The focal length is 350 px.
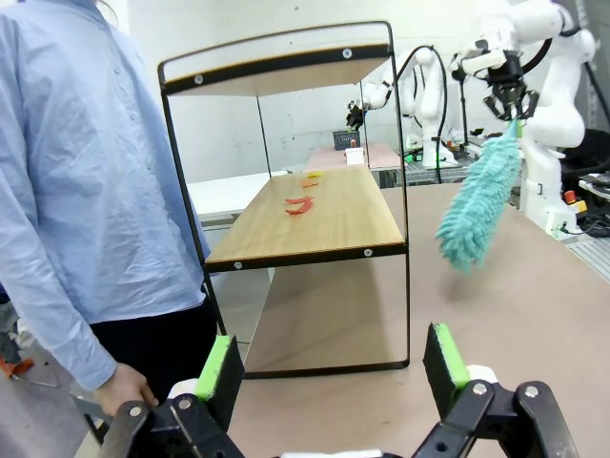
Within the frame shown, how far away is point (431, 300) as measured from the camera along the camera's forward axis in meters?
0.495

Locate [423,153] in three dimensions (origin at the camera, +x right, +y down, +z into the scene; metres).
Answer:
(0.724, -0.496, 1.997)

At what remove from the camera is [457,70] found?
2.097m

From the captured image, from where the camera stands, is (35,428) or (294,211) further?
(35,428)

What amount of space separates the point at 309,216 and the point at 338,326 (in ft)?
0.537

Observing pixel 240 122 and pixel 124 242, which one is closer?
pixel 124 242

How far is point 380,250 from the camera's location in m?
0.321

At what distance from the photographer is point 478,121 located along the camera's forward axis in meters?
3.337

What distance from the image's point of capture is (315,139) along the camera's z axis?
3603mm

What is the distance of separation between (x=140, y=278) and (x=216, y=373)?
0.421m

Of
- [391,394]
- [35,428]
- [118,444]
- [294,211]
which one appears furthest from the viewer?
[35,428]

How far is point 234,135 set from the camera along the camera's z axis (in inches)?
139.26

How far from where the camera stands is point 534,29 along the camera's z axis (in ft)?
1.782

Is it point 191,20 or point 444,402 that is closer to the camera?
point 444,402

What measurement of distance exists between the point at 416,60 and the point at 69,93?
6.286ft

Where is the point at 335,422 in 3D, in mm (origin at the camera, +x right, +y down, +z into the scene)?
(30, 192, 318)

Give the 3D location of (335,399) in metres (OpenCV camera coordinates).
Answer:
(0.032, 0.180, 0.348)

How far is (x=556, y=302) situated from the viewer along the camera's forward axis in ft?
1.374

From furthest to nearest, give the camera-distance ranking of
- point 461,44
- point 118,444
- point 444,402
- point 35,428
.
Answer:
point 461,44 > point 35,428 > point 444,402 > point 118,444

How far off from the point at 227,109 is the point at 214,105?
0.360 metres

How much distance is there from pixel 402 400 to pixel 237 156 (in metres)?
3.531

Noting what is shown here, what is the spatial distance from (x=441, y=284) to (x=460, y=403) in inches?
18.98

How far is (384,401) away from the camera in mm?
334
